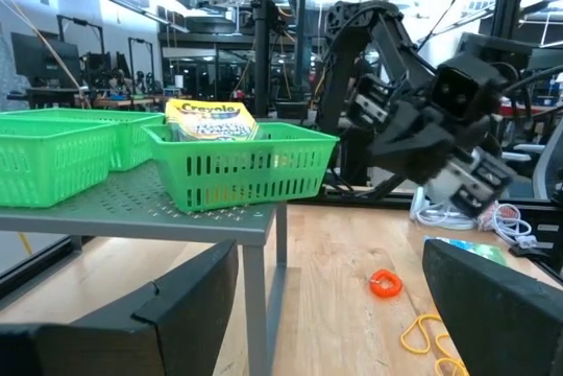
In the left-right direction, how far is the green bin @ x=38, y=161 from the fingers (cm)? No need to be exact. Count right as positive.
-20

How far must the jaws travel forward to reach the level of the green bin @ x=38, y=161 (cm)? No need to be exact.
13

